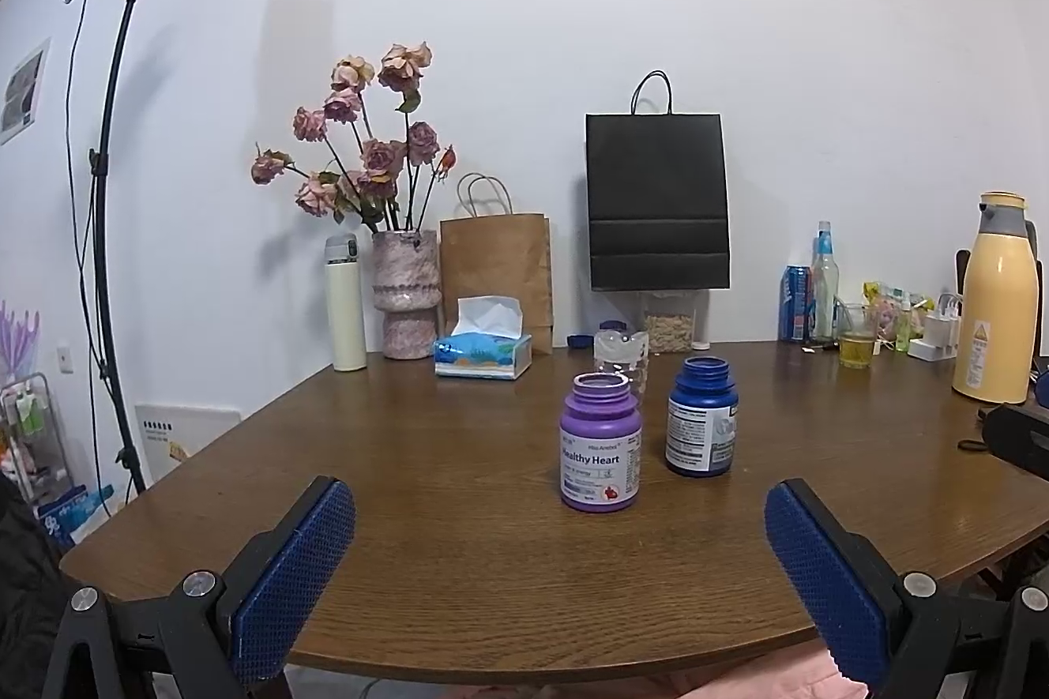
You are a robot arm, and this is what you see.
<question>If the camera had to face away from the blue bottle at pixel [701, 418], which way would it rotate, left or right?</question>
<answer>Left.</answer>
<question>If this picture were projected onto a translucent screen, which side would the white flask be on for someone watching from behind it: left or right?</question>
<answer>Right.</answer>
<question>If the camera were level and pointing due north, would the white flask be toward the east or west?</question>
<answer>West.</answer>
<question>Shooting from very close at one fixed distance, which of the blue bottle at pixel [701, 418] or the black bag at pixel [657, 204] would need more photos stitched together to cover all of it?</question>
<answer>The black bag.</answer>
